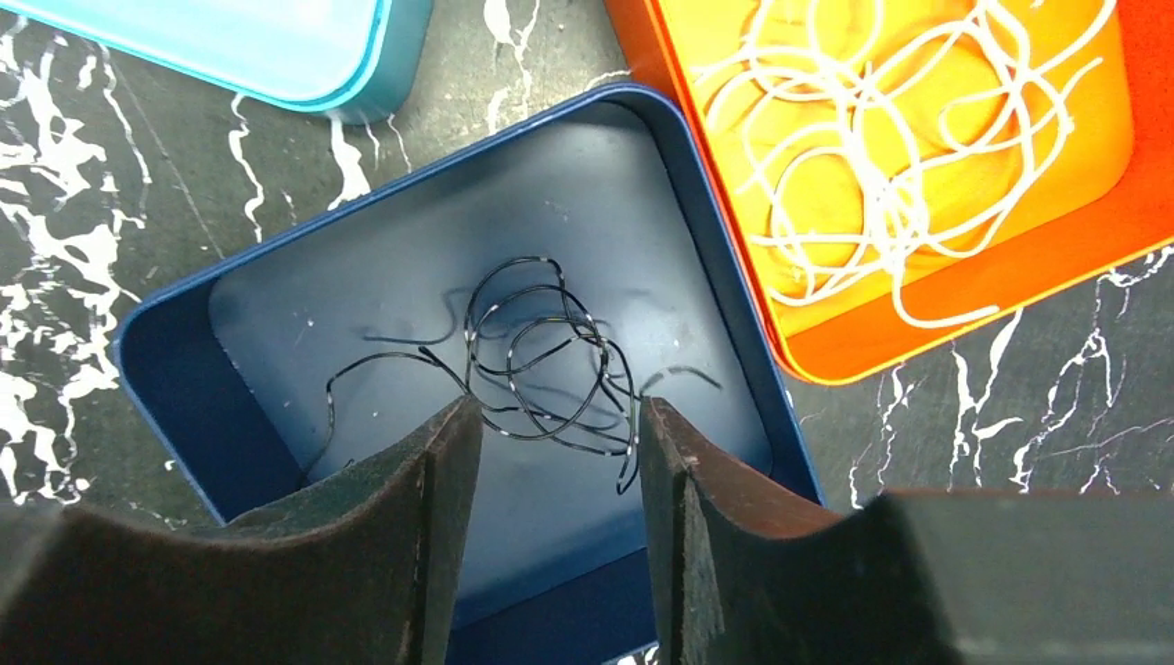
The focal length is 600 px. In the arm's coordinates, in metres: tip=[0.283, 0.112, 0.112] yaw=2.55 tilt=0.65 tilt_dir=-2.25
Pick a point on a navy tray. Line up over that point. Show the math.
Navy tray: pixel (580, 187)
Going straight down, the gripper lands at: (549, 329)
Offset right in the picture ≈ 0.012 m
Offset up in the picture ≈ 0.055 m
Picture right, in the arm's axes = (cos(yaw), sin(yaw)) = (cos(2.55), sin(2.55)) = (-0.830, 0.558)
Picture up, in the arm's axes = (-sin(yaw), cos(yaw)) = (-0.558, -0.830)
Move = offset right · picture right + offset up · picture up = 0.012 · (-0.830, 0.558) + 0.055 · (-0.558, -0.830) = (-0.041, -0.039) m
Target = tip + move = (0.283, 0.112) + (-0.041, -0.039) = (0.242, 0.073) m
Distance to move = √((-0.041)² + (-0.039)²) = 0.057 m
Lined up already (within 0.02 m)? 0.057 ≥ 0.02, so no
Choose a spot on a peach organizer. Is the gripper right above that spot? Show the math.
Peach organizer: pixel (1086, 220)
Going straight down, the gripper lands at: (549, 329)
Offset right in the picture ≈ 0.213 m
Offset up in the picture ≈ 0.042 m
Picture right, in the arm's axes = (cos(yaw), sin(yaw)) = (cos(2.55), sin(2.55)) = (-0.830, 0.558)
Picture up, in the arm's axes = (-sin(yaw), cos(yaw)) = (-0.558, -0.830)
Move = offset right · picture right + offset up · picture up = 0.213 · (-0.830, 0.558) + 0.042 · (-0.558, -0.830) = (-0.200, 0.084) m
Target = tip + move = (0.283, 0.112) + (-0.200, 0.084) = (0.083, 0.196) m
Distance to move = √((-0.200)² + 0.084²) = 0.217 m
Lined up (within 0.02 m)? 0.217 ≥ 0.02, so no
